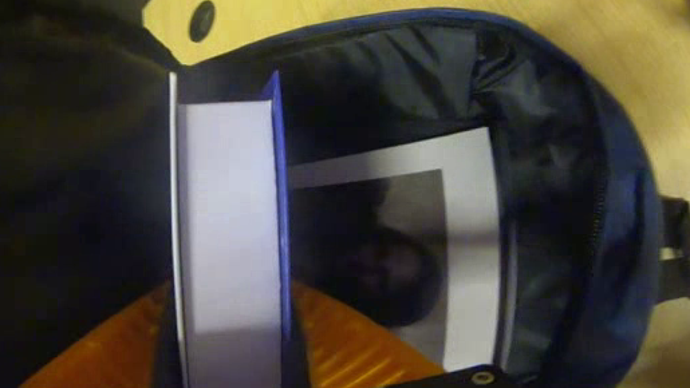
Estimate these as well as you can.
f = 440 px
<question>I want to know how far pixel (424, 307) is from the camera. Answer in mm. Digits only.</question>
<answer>251</answer>
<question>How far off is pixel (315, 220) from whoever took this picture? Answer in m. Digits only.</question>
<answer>0.280</answer>
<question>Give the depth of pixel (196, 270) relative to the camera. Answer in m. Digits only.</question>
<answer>0.122</answer>
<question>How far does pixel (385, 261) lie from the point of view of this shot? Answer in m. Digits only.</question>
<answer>0.263</answer>
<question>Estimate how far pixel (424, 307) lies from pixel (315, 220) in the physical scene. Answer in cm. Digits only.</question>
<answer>9.5</answer>
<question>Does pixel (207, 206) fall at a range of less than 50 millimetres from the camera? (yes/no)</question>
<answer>No</answer>
